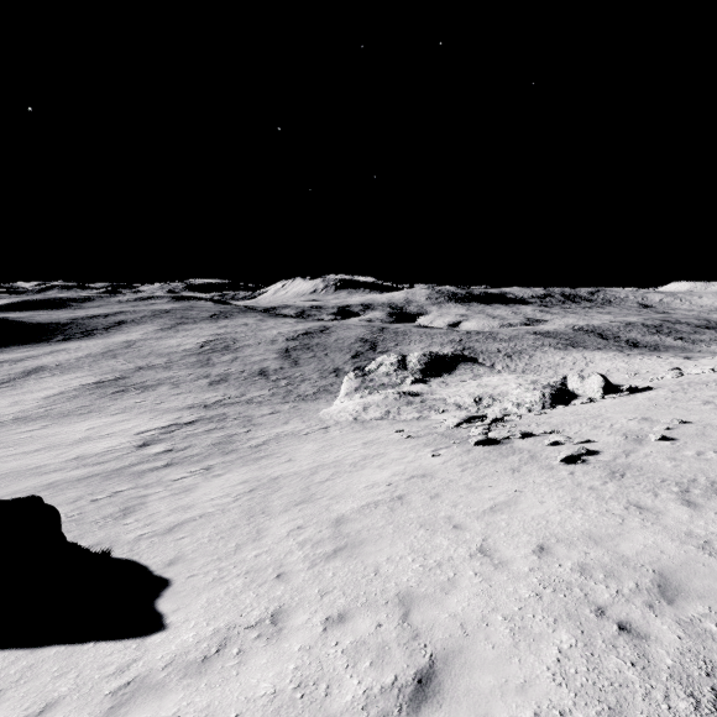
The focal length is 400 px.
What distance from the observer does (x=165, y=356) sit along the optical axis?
3010 inches

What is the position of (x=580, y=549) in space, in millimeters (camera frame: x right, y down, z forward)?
(4218, 3639, 7564)

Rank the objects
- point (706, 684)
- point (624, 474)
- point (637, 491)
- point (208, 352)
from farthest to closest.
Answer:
1. point (208, 352)
2. point (624, 474)
3. point (637, 491)
4. point (706, 684)

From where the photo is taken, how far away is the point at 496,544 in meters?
8.26

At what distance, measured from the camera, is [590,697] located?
173 inches

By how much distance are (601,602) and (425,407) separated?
26.8 m

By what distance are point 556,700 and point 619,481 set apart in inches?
320

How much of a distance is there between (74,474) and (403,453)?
55.0ft

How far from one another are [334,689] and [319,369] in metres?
60.9

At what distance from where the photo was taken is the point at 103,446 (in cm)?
2665

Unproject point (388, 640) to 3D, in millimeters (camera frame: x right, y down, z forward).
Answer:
(439, 4085, 5793)

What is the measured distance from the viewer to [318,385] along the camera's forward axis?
55314mm

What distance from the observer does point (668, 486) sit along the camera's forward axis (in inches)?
396

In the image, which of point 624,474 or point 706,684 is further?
point 624,474

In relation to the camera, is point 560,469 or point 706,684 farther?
point 560,469

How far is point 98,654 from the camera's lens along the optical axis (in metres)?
6.47

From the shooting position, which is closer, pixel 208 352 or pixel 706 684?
pixel 706 684

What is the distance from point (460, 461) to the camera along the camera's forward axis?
15.2 meters

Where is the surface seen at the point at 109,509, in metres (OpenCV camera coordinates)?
(-8.97, 5.47, 14.42)

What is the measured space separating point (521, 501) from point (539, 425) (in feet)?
37.4

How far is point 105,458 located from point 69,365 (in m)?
62.0

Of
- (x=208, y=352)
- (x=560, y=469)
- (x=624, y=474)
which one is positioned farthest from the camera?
(x=208, y=352)

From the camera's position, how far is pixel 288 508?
12.3 meters
